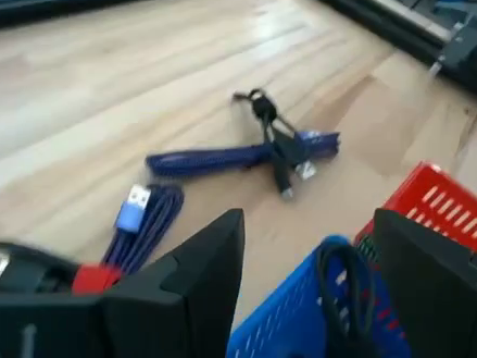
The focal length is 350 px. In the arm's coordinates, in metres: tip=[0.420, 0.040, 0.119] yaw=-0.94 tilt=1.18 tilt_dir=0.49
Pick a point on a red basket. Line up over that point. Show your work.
Red basket: pixel (430, 199)
Where the gripper would land: (256, 313)
Gap right in the image ≈ 0.132 m
Gap up in the image ≈ 0.108 m
Image right, in the arm's axes = (cos(yaw), sin(yaw)) = (cos(-0.94), sin(-0.94)) = (0.590, -0.808)
Image up, in the arm's axes = (-sin(yaw), cos(yaw)) = (0.808, 0.590)
Move = gap right × image right + gap up × image up = 0.132 × (0.590, -0.808) + 0.108 × (0.808, 0.590) = (0.165, -0.043) m
Goal = tip + move = (0.420, 0.040) + (0.165, -0.043) = (0.585, -0.003) m
Distance to move = √(0.165² + (-0.043)²) = 0.171 m
Lined up before moving (within 0.02 m)? 0.171 ≥ 0.02, so no
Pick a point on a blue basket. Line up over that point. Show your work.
Blue basket: pixel (280, 332)
Where the gripper would land: (256, 313)
Gap right in the image ≈ 0.026 m
Gap up in the image ≈ 0.012 m (measured parallel to the ground, though from here the point appears below the landing spot)
Image right, in the arm's axes = (cos(yaw), sin(yaw)) = (cos(-0.94), sin(-0.94)) = (0.590, -0.808)
Image up, in the arm's axes = (-sin(yaw), cos(yaw)) = (0.808, 0.590)
Move = gap right × image right + gap up × image up = 0.026 × (0.590, -0.808) + 0.012 × (0.808, 0.590) = (0.025, -0.014) m
Goal = tip + move = (0.420, 0.040) + (0.025, -0.014) = (0.445, 0.026) m
Distance to move = √(0.025² + (-0.014)²) = 0.029 m
Lined up before moving (within 0.02 m)? 0.029 ≥ 0.02, so no
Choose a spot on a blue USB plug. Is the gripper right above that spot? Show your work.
Blue USB plug: pixel (128, 222)
Where the gripper would land: (256, 313)
Gap right in the image ≈ -0.070 m
Gap up in the image ≈ 0.061 m
Image right, in the arm's axes = (cos(yaw), sin(yaw)) = (cos(-0.94), sin(-0.94)) = (0.590, -0.808)
Image up, in the arm's axes = (-sin(yaw), cos(yaw)) = (0.808, 0.590)
Move = gap right × image right + gap up × image up = -0.070 × (0.590, -0.808) + 0.061 × (0.808, 0.590) = (0.008, 0.093) m
Goal = tip + move = (0.420, 0.040) + (0.008, 0.093) = (0.428, 0.133) m
Distance to move = √(0.008² + 0.093²) = 0.093 m
Lined up (within 0.02 m)? 0.093 ≥ 0.02, so no
